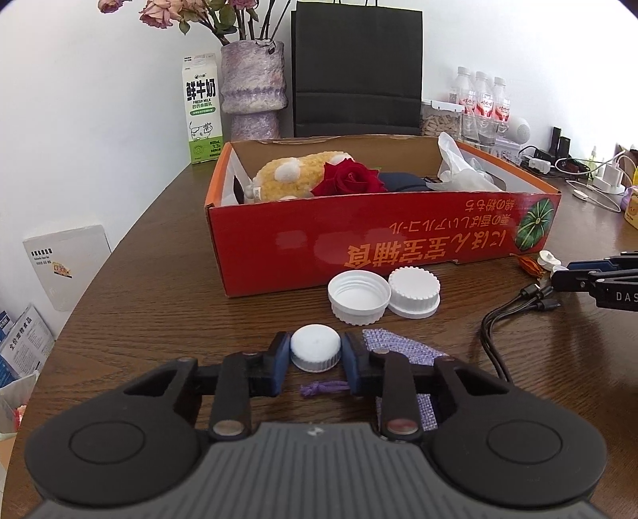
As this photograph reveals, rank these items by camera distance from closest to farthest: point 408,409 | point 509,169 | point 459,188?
point 408,409, point 459,188, point 509,169

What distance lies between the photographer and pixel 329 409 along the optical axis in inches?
5.49

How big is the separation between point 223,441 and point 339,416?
0.10 m

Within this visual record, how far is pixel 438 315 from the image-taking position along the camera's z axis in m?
0.19

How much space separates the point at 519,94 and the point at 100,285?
1.00m

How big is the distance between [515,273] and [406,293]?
131 mm

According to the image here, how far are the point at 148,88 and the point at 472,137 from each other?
2.449 ft

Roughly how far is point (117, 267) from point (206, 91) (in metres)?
0.42

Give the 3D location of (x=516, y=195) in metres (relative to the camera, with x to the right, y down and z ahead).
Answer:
(0.169, -0.060, 0.205)

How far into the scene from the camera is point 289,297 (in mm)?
211

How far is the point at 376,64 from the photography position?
1.551 ft

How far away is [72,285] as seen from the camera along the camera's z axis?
2.591 feet

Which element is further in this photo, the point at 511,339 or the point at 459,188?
the point at 459,188

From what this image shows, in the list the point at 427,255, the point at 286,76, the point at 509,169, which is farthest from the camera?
the point at 286,76

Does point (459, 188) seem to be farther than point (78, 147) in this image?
No

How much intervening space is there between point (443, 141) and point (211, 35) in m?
0.57

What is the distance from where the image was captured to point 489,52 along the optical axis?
0.53 metres

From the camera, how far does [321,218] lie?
0.18m

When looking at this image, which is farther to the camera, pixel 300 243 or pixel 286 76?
pixel 286 76

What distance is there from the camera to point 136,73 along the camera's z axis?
0.50m

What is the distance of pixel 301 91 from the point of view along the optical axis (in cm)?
49.3

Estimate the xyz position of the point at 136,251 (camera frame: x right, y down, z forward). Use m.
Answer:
(-0.189, -0.017, 0.272)

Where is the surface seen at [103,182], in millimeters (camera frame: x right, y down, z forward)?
(-577, -229, 633)
